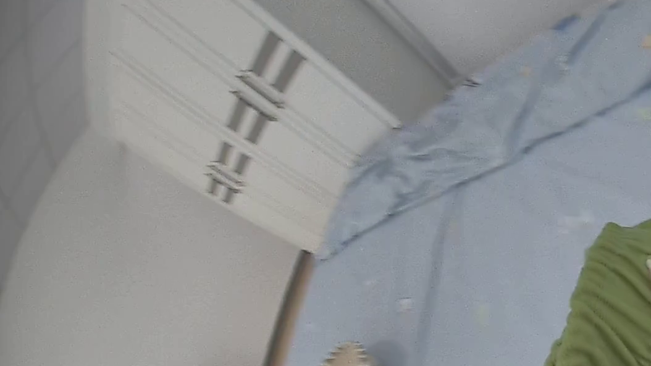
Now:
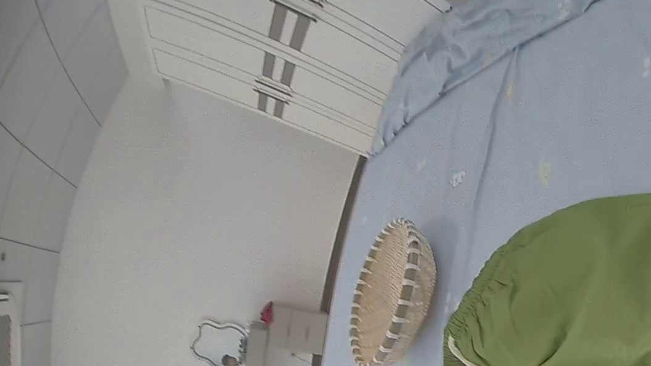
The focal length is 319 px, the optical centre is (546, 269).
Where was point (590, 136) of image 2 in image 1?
[518, 284]
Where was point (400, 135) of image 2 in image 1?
[348, 247]
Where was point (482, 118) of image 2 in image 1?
[427, 249]
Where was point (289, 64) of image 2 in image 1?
[244, 156]
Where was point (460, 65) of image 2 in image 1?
[407, 192]
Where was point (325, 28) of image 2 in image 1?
[282, 129]
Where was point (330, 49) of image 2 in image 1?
[285, 148]
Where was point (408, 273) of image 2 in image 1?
out of view
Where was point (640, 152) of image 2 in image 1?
[557, 303]
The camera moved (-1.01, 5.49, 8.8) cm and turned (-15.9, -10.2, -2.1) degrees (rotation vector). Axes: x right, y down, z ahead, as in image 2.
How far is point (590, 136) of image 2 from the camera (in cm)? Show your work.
In image 1: (518, 284)
Lens distortion: too large to triangulate
Estimated depth ~ 37.6 cm
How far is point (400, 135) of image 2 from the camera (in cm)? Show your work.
In image 1: (348, 247)
Lens distortion: too large to triangulate
Estimated depth ~ 95.1 cm
